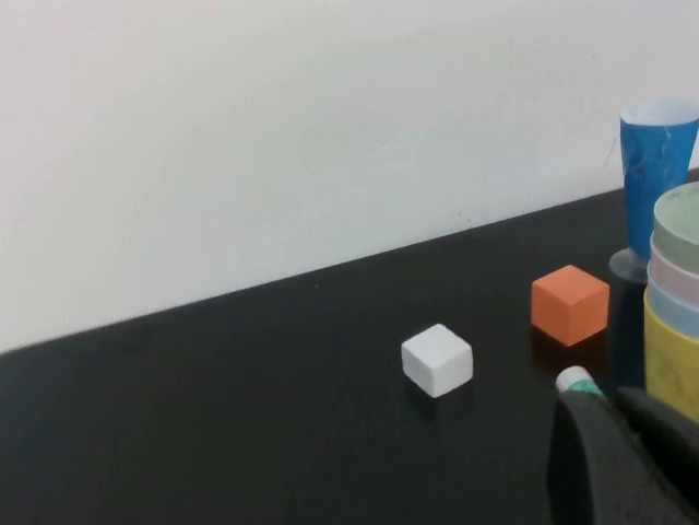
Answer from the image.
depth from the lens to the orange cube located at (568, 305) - 466 mm.
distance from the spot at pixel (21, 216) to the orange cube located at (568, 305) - 418 mm.
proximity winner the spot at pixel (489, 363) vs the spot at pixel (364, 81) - The spot at pixel (489, 363).
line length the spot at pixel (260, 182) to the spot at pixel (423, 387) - 234 mm.
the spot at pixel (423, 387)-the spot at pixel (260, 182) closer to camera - The spot at pixel (423, 387).
